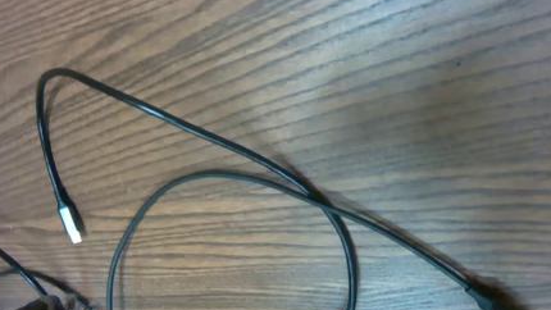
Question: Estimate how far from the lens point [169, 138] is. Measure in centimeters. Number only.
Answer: 27.6

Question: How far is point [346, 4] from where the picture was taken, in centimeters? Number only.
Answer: 21.8

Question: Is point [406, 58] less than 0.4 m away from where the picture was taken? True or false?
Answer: true

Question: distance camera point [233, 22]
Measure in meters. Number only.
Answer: 0.241

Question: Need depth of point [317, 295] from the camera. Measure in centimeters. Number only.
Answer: 27.0

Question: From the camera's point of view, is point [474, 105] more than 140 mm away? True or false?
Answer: true

